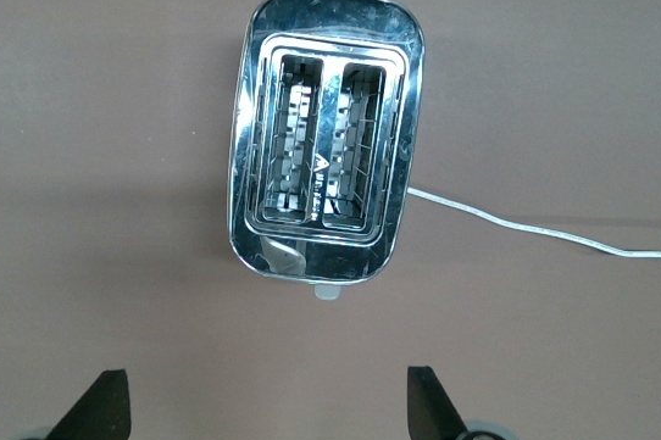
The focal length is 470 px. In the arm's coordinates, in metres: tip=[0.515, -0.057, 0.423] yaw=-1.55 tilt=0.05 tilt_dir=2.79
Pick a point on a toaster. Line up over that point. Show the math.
Toaster: at (327, 134)
Where the gripper would land: (288, 227)
Offset right in the picture ≈ 0.034 m
Offset up in the picture ≈ 0.079 m
Picture right, in the arm's axes = (cos(yaw), sin(yaw)) = (cos(-1.55), sin(-1.55)) = (0.021, -1.000)
Picture up, in the arm's axes = (-sin(yaw), cos(yaw)) = (1.000, 0.021)
Move = offset right × picture right + offset up × picture up = 0.034 × (0.021, -1.000) + 0.079 × (1.000, 0.021) = (0.080, -0.032) m
Target = tip + move = (0.515, -0.057) + (0.080, -0.032) = (0.595, -0.089) m
Distance to move = √(0.080² + (-0.032)²) = 0.086 m
Already lined up (within 0.02 m)? 0.086 ≥ 0.02, so no
